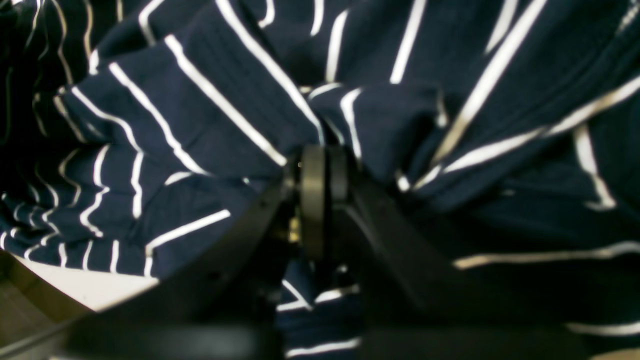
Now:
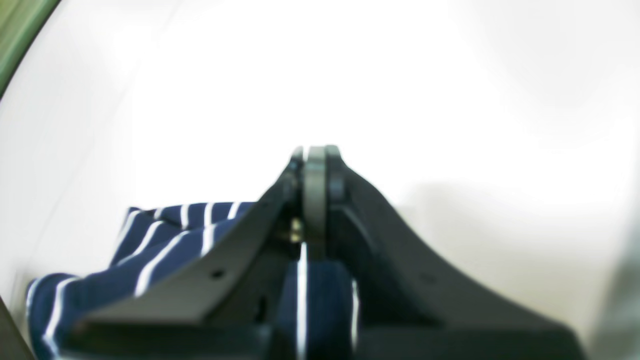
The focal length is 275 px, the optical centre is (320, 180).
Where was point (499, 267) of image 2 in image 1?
out of view
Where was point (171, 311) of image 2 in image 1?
on the gripper
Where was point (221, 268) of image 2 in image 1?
on the gripper
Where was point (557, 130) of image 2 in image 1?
out of view
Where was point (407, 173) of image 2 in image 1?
out of view
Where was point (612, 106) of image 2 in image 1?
out of view
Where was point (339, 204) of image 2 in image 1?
on the gripper
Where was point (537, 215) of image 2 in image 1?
out of view
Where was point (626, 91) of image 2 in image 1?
out of view
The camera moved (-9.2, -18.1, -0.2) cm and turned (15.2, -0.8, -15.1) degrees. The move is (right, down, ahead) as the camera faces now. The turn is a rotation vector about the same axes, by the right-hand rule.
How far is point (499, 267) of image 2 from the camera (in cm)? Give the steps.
In image 1: out of view, so can't triangulate
Estimated depth ~ 15.8 cm
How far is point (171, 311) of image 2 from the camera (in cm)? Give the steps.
In image 1: it moves with the camera, so can't triangulate
Estimated depth ~ 4.9 cm
